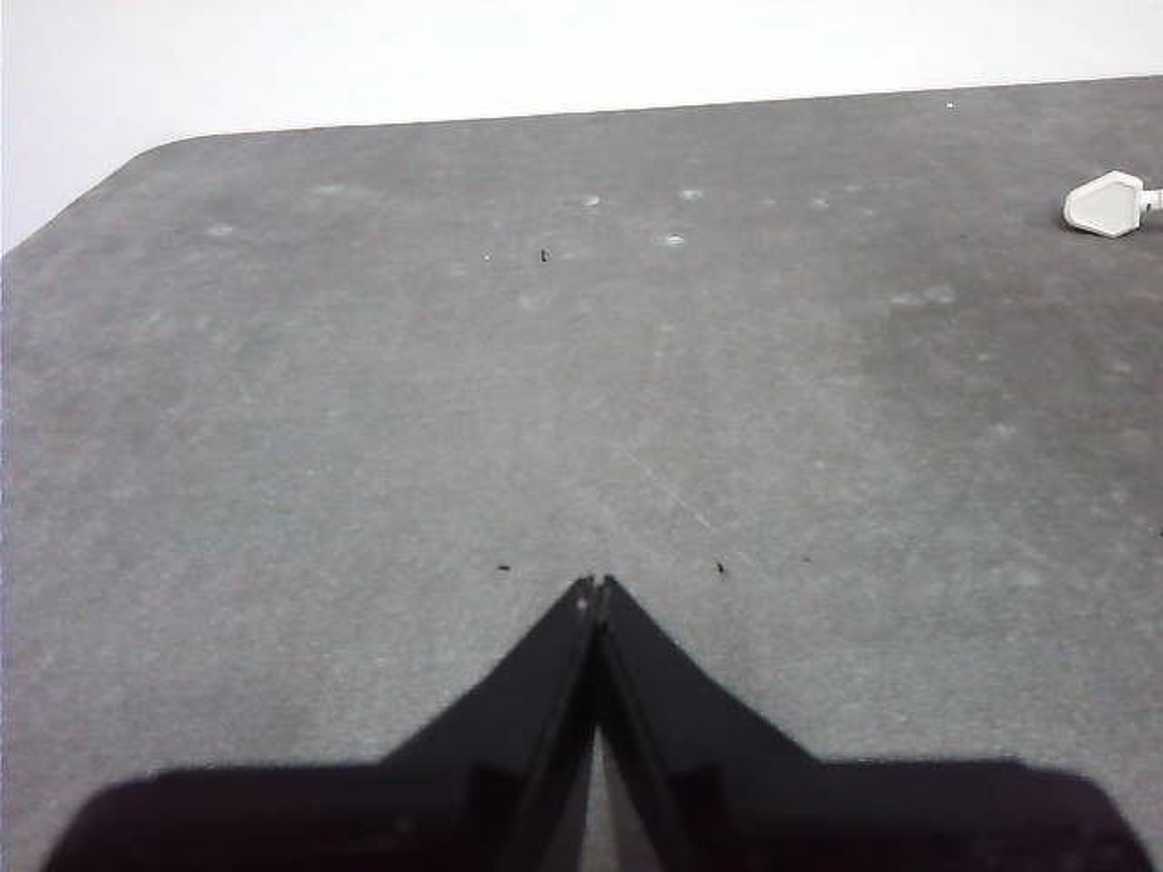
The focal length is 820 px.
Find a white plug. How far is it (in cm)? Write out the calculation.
Position in the image: (1109, 200)
Edge pixels: (1111, 171), (1111, 238)
Span in the image = 238 - 171 = 67 px
Physical span ~ 3.5 cm
Distance from the camera = focal length * physical span / span in the image = 820 * 3.5 / 67 = 42.8 cm
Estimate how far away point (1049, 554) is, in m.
0.26
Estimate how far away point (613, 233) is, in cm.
49.0
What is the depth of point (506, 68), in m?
0.68
